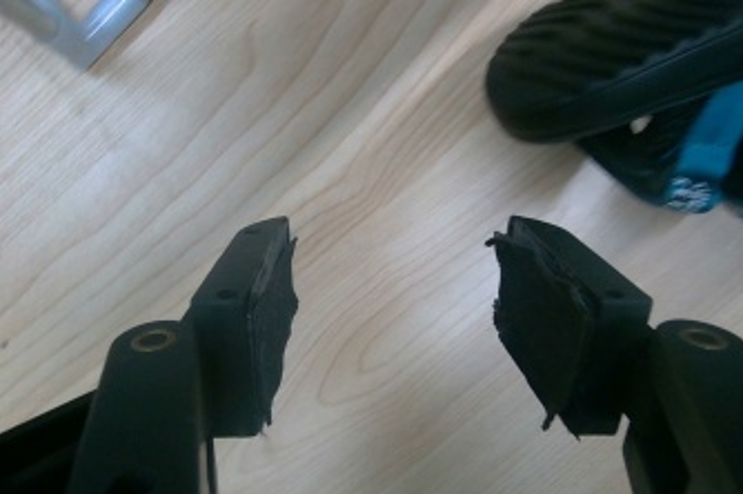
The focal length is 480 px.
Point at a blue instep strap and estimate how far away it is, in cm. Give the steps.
Position in the image: (717, 132)
Endpoints: (693, 125), (737, 145)
Size in the image = √((737 − 693)² + (145 − 125)²) = 48 px
Actual size ≈ 1.5 cm
Depth = focal length × actual size ÷ size in the image = 480 × 1.5 ÷ 48 = 15.0 cm
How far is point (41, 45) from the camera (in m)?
0.182
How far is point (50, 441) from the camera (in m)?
0.068
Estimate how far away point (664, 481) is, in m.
0.067
